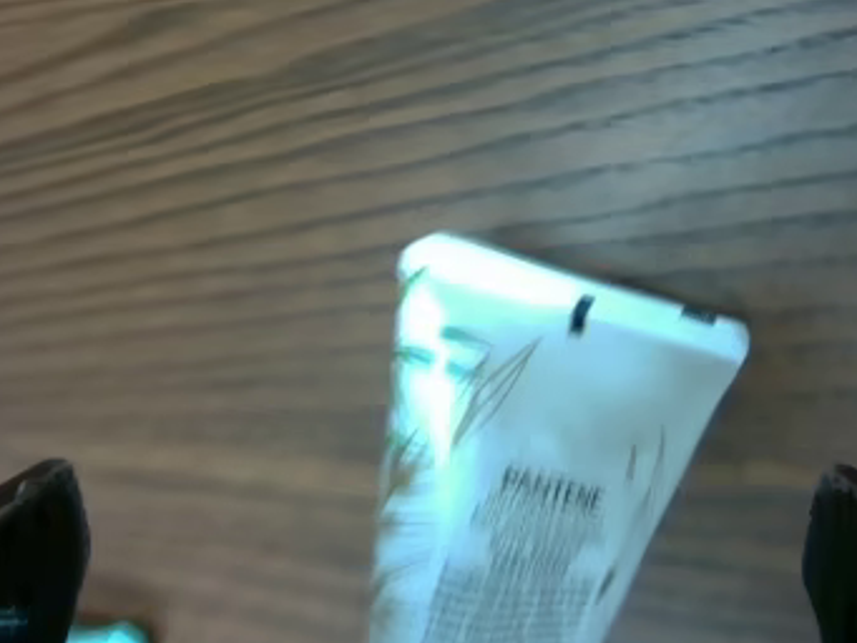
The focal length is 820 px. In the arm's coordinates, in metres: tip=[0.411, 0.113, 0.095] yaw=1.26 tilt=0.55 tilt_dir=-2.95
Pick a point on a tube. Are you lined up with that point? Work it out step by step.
Tube: pixel (564, 375)
Where the gripper would land: (535, 410)
Gap right in the image ≈ 0.004 m
Gap up in the image ≈ 0.006 m
Image right, in the arm's axes = (cos(yaw), sin(yaw)) = (cos(1.26), sin(1.26)) = (0.306, 0.952)
Image up, in the arm's axes = (-sin(yaw), cos(yaw)) = (-0.952, 0.306)
Move = gap right × image right + gap up × image up = 0.004 × (0.306, 0.952) + 0.006 × (-0.952, 0.306) = (-0.004, 0.006) m
Goal = tip + move = (0.411, 0.113) + (-0.004, 0.006) = (0.407, 0.119) m
Distance to move = √((-0.004)² + 0.006²) = 0.007 m
Lined up (within 0.02 m)? 0.007 < 0.02, so yes
